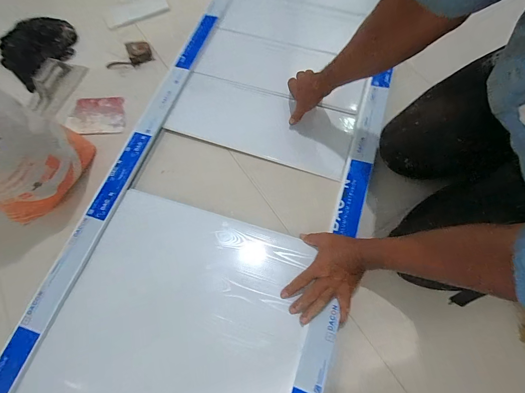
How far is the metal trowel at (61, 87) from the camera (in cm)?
80.4
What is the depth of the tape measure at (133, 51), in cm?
85.5
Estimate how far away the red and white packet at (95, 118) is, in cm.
79.4
